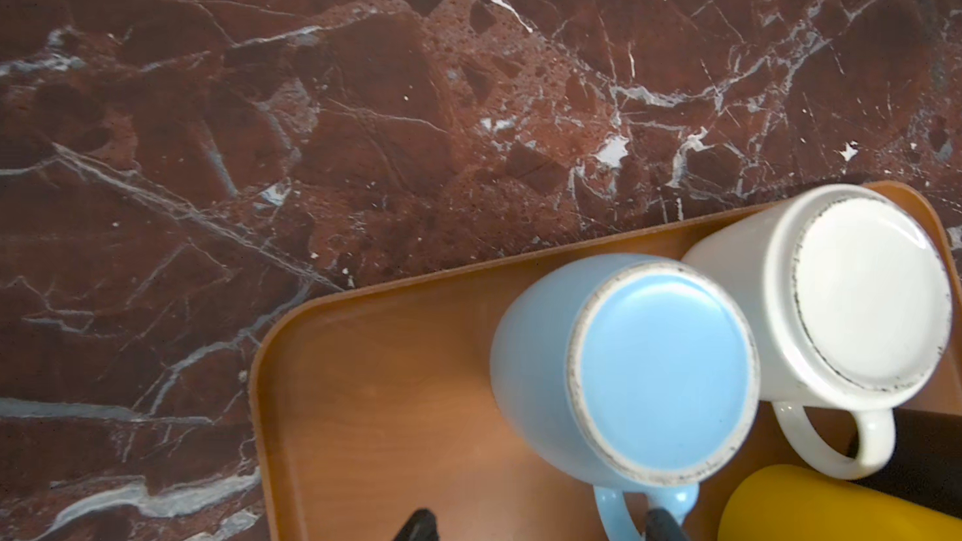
If this photo were flipped vertically, would the white mug near [833, 274] appear on the left or right side of the gripper? Answer: right
Suppose the white mug near [833, 274] stays put and the light-blue mug near [624, 349] gets nudged away from it. Seen from the camera, does the light-blue mug near [624, 349] slide left or right? Answer: left
